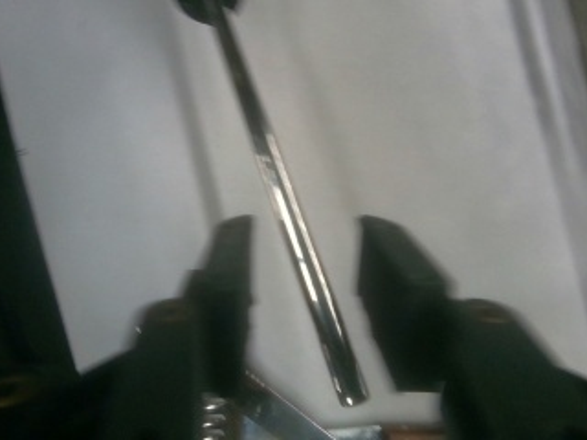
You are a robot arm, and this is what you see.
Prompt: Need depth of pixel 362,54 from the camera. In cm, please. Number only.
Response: 17.4

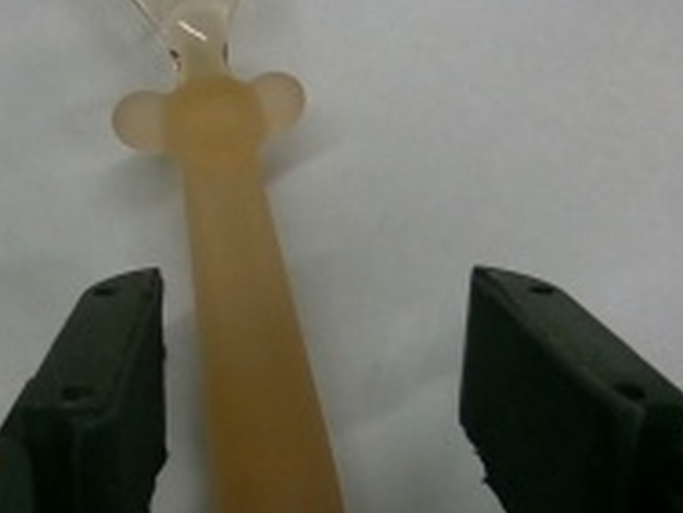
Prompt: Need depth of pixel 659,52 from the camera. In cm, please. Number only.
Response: 13.5

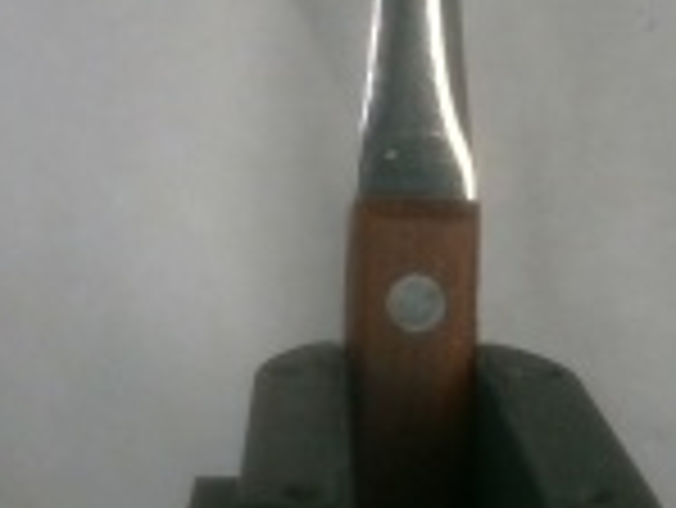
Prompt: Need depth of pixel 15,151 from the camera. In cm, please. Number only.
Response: 13.6

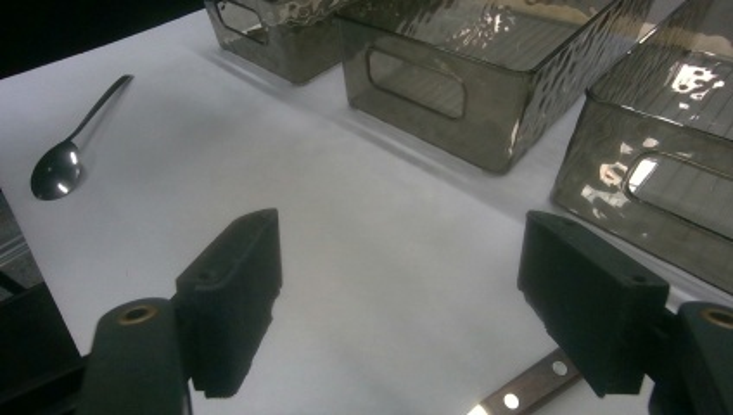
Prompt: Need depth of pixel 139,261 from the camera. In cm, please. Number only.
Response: 23.1

